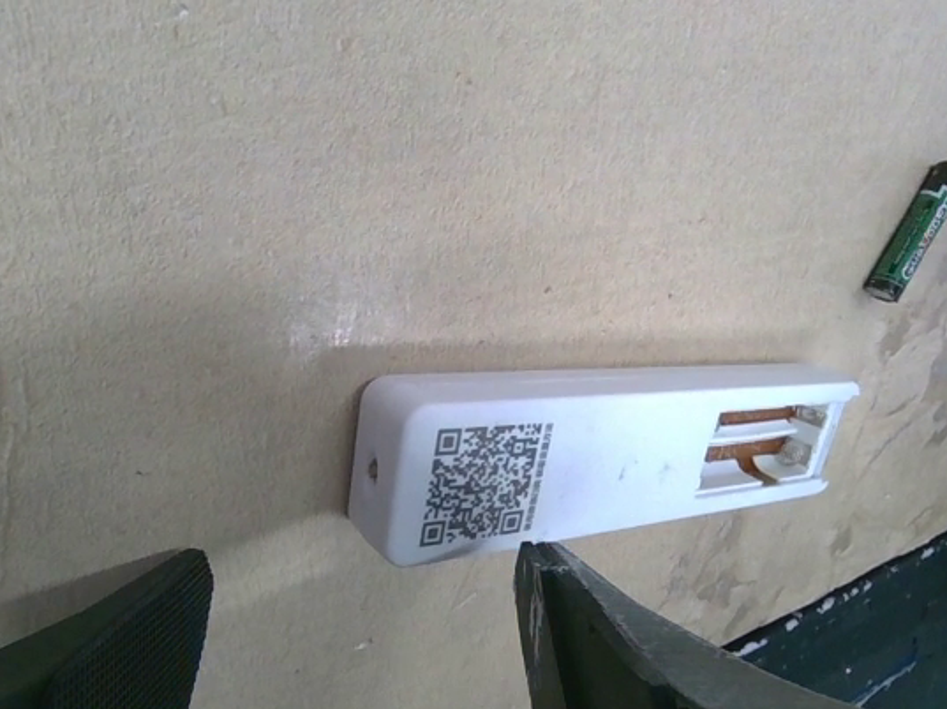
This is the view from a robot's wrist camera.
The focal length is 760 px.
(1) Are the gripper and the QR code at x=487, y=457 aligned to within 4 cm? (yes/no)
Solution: Yes.
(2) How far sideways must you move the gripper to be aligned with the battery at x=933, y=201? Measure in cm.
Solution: Just about 16.3 cm right.
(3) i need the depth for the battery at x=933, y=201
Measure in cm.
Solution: Close to 22.3 cm.
